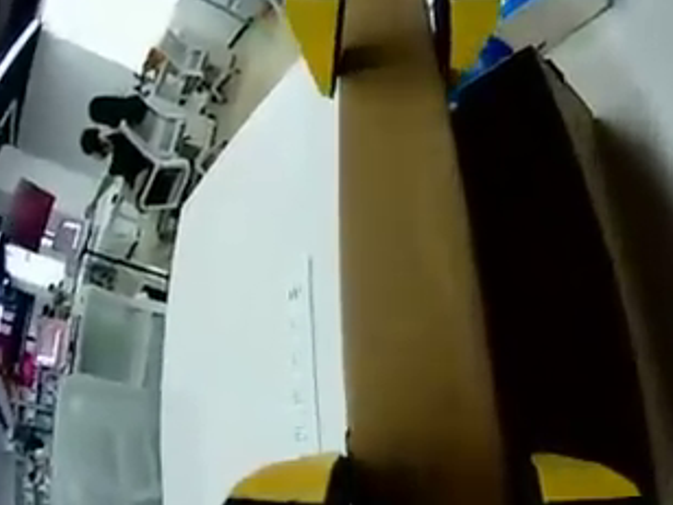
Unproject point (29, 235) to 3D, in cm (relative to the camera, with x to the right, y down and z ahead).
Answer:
(-233.4, -13.1, 289.9)

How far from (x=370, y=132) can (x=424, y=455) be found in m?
0.11

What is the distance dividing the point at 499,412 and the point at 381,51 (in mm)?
145

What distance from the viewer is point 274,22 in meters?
3.92

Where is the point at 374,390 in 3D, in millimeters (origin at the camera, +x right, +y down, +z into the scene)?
(9, 36, 118)

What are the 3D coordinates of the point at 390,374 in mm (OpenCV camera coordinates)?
(14, 32, 118)

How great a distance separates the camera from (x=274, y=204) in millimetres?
682

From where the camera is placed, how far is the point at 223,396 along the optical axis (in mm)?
646

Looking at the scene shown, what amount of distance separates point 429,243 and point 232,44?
16.344 ft

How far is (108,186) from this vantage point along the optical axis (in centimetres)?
331.9

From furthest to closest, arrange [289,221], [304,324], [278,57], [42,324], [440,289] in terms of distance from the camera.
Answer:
[278,57], [42,324], [289,221], [304,324], [440,289]

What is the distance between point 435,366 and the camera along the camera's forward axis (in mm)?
115

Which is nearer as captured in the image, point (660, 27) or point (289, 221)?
point (660, 27)

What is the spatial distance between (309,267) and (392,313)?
1.386 feet

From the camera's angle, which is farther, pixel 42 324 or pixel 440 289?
pixel 42 324

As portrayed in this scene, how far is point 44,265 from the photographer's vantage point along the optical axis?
3.35m

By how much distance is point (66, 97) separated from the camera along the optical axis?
14.769ft

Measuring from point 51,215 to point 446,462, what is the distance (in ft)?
12.43

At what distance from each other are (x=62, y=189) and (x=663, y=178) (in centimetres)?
536.9

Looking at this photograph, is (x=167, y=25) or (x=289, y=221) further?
(x=167, y=25)

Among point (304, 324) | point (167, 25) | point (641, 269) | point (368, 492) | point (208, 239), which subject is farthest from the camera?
point (167, 25)

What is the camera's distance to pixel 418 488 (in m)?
0.10

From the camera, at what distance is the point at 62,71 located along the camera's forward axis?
428.8cm
